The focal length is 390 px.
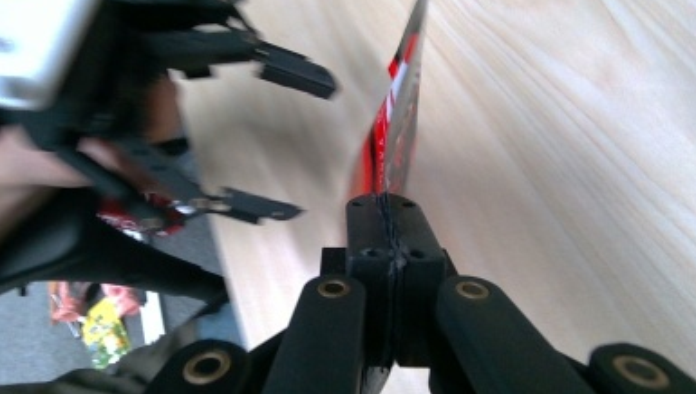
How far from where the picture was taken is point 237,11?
187mm

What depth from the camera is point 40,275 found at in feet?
1.106

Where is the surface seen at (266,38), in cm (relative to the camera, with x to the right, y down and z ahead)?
(-6.1, -11.9, 29.2)

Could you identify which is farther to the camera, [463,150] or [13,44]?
[463,150]

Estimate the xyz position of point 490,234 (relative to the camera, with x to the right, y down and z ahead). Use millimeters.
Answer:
(68, 18, 189)

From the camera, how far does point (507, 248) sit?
18.4 cm

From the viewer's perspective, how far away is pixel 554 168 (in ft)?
0.598

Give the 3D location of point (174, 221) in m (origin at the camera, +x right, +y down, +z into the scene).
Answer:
(-0.079, 0.011, 0.178)

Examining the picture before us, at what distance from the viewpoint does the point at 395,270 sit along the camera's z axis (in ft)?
0.256

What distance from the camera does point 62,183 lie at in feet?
0.773

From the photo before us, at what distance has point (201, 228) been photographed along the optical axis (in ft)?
3.515

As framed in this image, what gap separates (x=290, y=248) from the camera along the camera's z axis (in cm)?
24.1

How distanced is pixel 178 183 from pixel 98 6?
7.8cm

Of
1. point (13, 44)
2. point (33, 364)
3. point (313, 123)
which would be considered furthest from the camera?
point (33, 364)

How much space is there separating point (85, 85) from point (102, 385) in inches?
11.95

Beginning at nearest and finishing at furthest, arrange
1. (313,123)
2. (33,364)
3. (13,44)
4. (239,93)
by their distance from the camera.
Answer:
(13,44), (313,123), (239,93), (33,364)

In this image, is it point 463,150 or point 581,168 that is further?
point 463,150

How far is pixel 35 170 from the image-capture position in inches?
9.17

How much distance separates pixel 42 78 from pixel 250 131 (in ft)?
0.518

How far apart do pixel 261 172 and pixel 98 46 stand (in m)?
0.125

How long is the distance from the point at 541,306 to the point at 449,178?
0.073 meters

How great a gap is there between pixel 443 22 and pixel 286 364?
0.726ft

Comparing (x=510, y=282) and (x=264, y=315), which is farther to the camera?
(x=264, y=315)
